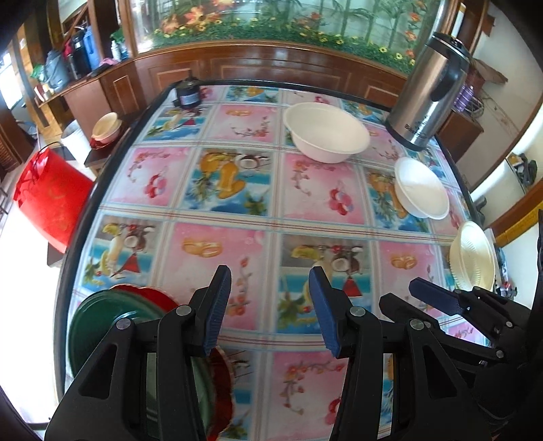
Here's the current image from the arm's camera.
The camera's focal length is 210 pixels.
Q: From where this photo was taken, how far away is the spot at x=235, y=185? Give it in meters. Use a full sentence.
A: The photo places the spot at x=235, y=185 at a depth of 0.30 m.
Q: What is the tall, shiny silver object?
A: It is a steel flask.
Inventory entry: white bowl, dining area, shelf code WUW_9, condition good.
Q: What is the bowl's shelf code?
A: The bowl's shelf code is WUW_9.
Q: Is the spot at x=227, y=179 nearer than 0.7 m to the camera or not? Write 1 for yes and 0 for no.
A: 1
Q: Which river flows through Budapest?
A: The Danube
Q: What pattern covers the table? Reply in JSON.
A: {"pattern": "checkered squares with fruit designs"}
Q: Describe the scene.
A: A black gripper reaches over a dark-edged table in a cluttered room. Several white vessels, a tall metal container and a green bowl are set out on it. Wooden furniture and leafy greenery can be seen beyond the table.
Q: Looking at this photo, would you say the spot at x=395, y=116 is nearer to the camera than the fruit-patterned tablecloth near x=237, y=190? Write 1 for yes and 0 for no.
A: 0
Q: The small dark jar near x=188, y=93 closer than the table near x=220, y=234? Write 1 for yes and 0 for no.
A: 0
